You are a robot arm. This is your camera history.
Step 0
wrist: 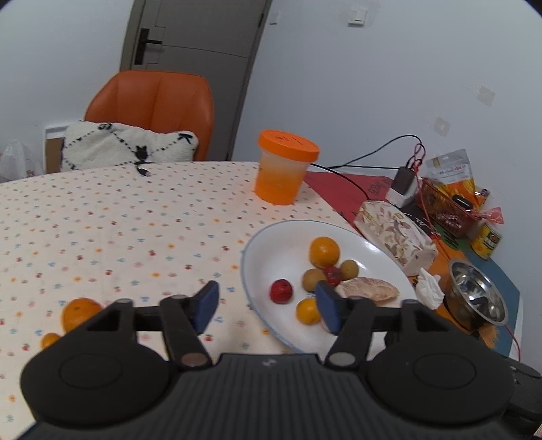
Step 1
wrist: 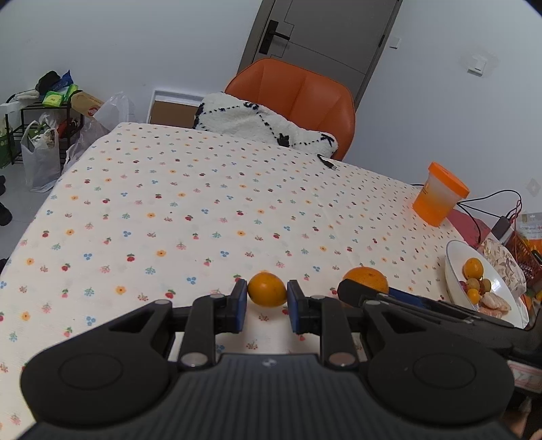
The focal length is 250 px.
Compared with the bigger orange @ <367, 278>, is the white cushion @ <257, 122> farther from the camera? Yes
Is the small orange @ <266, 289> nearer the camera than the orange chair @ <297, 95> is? Yes
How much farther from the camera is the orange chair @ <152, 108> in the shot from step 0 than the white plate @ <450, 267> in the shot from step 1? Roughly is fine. 50 centimetres
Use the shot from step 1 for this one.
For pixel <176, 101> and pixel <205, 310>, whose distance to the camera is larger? Pixel <176, 101>
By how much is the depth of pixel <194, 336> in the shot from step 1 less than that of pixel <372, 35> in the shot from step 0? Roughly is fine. 68 centimetres
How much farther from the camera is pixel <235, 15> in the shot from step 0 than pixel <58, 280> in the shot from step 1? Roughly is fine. 107 centimetres
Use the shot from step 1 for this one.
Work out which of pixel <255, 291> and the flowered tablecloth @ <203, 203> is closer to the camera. Pixel <255, 291>
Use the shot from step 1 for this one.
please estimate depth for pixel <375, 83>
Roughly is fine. ~142 centimetres
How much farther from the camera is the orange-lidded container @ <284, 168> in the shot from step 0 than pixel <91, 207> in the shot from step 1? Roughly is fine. 19 centimetres
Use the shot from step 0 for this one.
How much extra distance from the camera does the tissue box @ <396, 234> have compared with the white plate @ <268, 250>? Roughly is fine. ~7 centimetres
